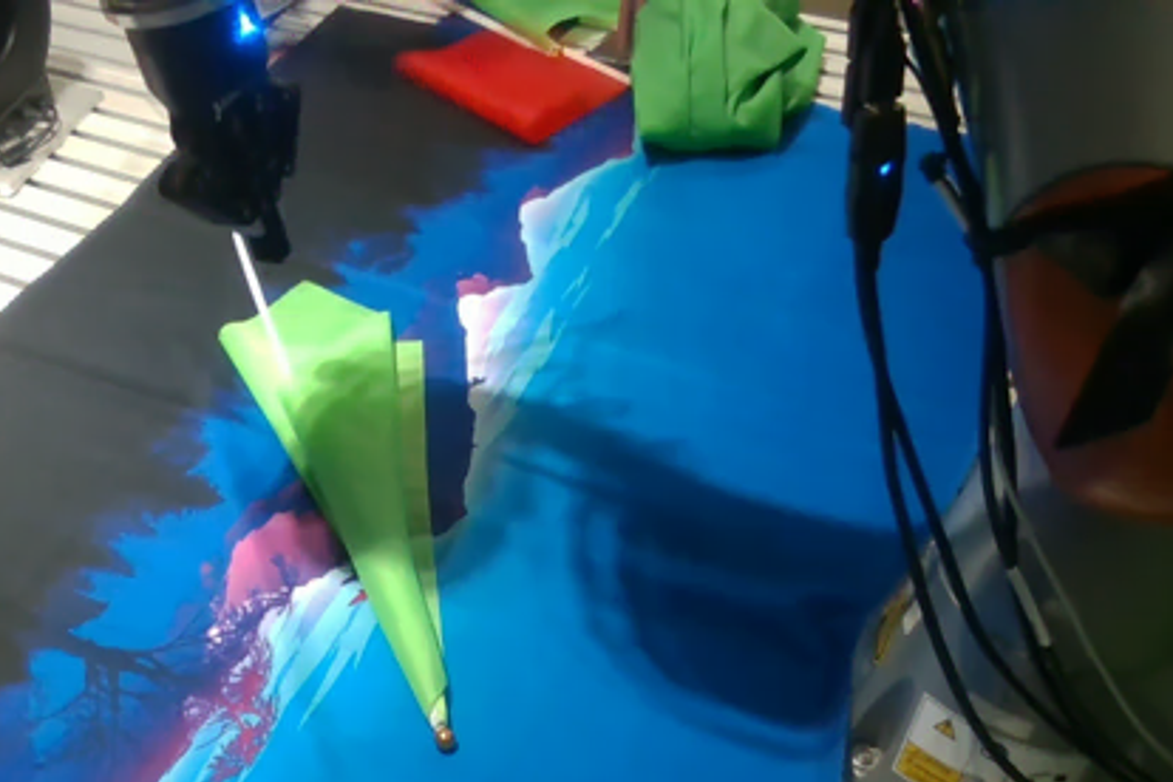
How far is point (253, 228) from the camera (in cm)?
80.4
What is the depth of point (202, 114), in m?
0.735
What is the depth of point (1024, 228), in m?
0.497
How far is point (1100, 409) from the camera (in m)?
0.494
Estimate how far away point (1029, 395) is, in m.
0.518
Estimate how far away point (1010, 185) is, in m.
0.499
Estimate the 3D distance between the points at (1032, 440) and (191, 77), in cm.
46.9
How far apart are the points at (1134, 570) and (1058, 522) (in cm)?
3.4
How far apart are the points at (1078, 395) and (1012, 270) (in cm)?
5.4
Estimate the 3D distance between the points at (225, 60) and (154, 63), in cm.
4.0
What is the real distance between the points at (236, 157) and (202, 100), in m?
0.041
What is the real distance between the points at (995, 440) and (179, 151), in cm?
47.7
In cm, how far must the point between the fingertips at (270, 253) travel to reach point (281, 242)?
1.1
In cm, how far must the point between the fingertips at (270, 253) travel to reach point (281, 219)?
2.6
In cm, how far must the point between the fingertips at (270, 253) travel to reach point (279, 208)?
3.3
